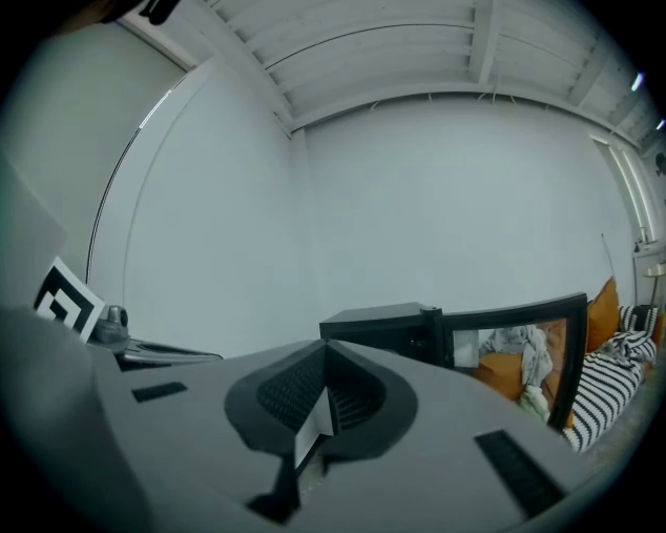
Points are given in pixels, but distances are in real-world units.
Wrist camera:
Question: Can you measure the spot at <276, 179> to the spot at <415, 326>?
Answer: 1.136 meters

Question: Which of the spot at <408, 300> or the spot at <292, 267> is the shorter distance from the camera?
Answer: the spot at <408, 300>

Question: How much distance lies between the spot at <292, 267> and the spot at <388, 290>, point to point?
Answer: 0.608 meters

